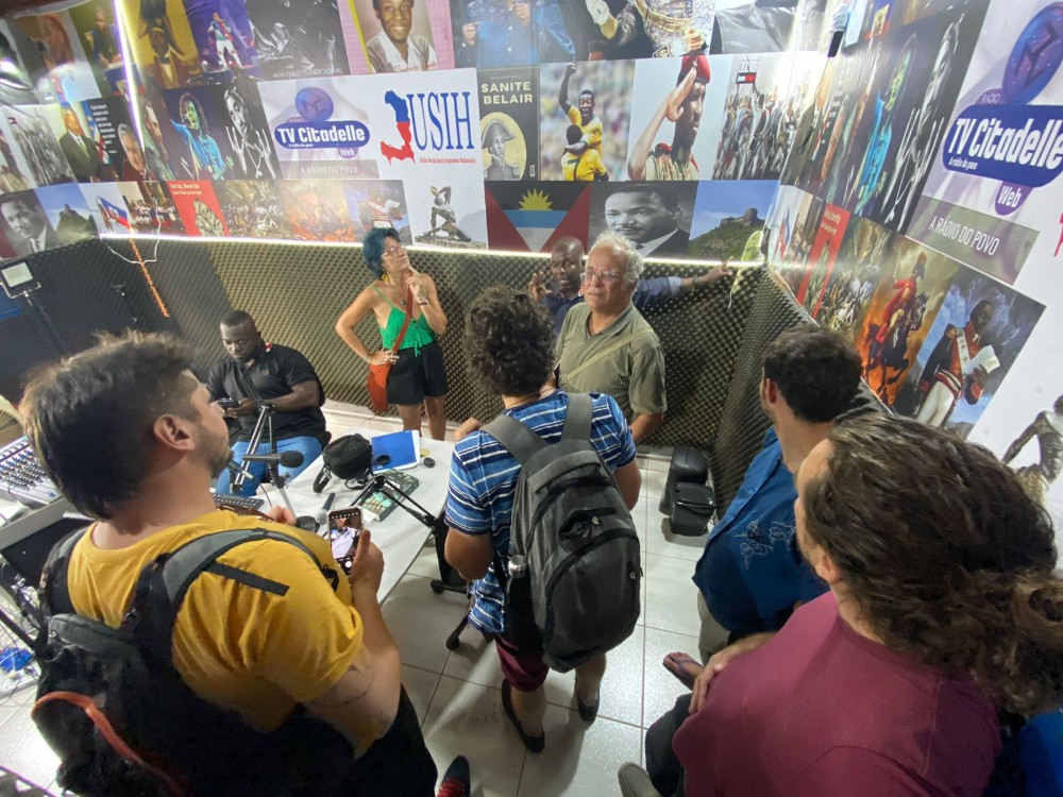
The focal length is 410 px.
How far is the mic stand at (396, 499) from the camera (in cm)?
198.4
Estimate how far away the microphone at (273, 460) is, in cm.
172.7
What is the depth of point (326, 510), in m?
1.981
